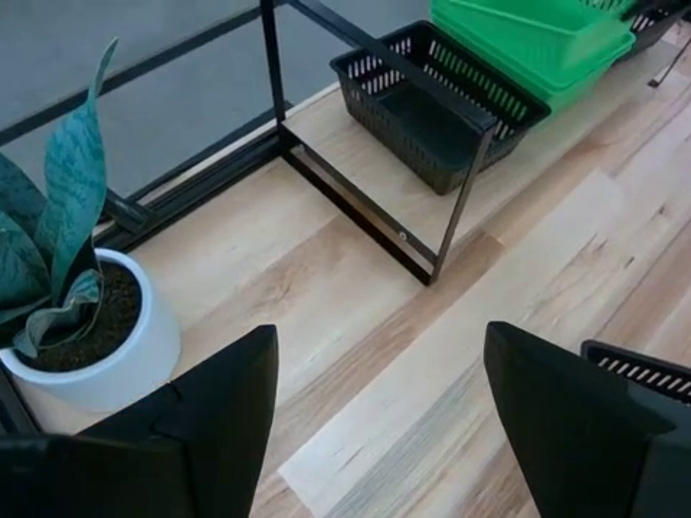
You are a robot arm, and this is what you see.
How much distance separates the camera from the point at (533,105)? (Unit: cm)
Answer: Looks like 38.5 cm.
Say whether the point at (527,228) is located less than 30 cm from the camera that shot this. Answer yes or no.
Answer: No.
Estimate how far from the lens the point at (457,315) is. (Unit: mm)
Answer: Close to 390 mm.
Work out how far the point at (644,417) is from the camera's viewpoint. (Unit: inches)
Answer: Its depth is about 2.4 in.
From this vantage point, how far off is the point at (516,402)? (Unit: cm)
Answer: It's roughly 9.0 cm from the lens.
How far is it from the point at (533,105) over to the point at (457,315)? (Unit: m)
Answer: Around 0.184 m.
